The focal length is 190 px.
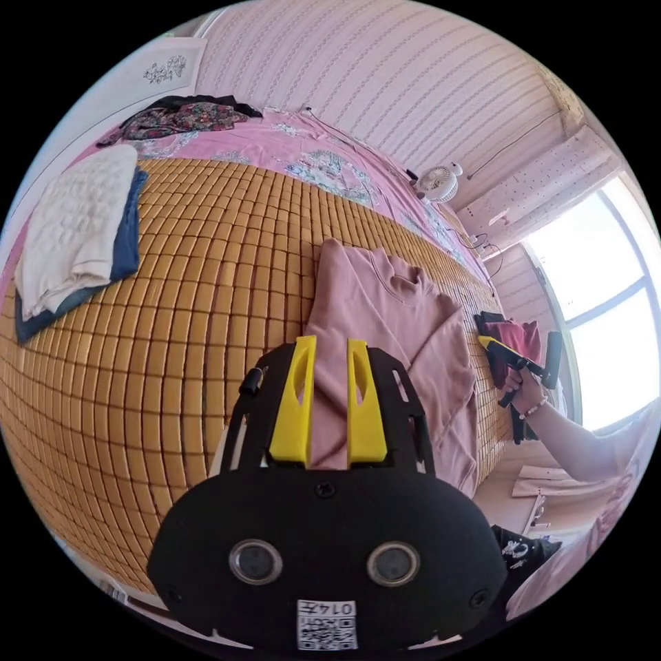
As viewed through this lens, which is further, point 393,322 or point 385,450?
point 393,322

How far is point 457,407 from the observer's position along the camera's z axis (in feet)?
1.160

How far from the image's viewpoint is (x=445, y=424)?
328 millimetres

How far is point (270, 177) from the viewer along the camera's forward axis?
33.1 cm

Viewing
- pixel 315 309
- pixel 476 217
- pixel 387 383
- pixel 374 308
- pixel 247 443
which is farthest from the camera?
pixel 476 217

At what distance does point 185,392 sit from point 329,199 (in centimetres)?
48.2

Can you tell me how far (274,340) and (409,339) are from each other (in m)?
0.250

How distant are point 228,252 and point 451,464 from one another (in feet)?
1.802

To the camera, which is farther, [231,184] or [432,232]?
[432,232]

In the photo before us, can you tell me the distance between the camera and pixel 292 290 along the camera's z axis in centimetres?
26.3

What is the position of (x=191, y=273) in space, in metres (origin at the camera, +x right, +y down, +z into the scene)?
(-0.180, -0.079, 0.198)

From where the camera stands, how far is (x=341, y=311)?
0.279m

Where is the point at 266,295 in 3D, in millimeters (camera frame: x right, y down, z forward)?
(-89, -54, 240)

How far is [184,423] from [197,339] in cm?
9.1

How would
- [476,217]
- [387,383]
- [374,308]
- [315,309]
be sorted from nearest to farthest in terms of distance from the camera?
1. [387,383]
2. [315,309]
3. [374,308]
4. [476,217]

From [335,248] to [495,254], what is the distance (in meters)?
1.795

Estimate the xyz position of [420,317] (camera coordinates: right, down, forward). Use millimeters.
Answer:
(186, -41, 395)

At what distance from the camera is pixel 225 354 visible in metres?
0.194

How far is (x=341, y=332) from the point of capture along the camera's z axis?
0.265m

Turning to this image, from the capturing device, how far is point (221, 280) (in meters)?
0.216

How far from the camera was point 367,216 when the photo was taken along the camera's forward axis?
454 mm

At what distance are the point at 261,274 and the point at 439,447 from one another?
16.84 inches

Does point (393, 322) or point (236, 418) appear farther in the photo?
point (393, 322)
